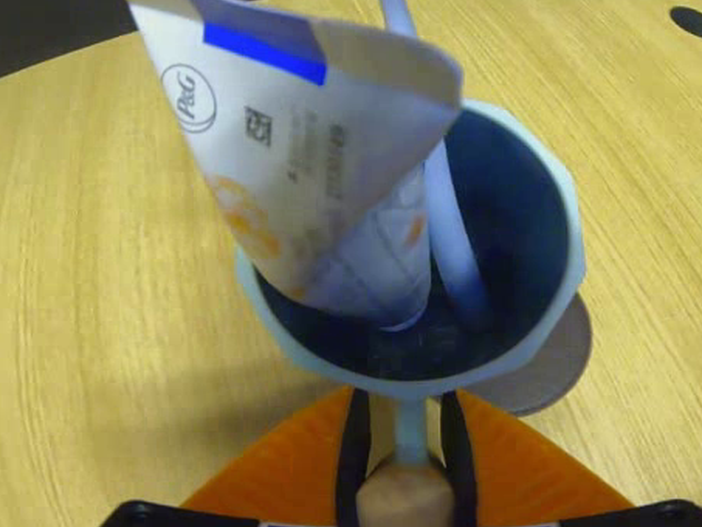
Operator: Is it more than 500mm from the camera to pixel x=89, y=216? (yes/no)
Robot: no
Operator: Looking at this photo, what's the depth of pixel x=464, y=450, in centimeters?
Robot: 11.2cm
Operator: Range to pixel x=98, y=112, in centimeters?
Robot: 34.3cm
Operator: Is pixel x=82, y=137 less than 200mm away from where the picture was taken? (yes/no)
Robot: no
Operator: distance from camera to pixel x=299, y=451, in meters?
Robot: 0.115m
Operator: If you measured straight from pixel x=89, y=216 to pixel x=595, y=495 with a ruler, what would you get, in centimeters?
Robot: 32.5cm
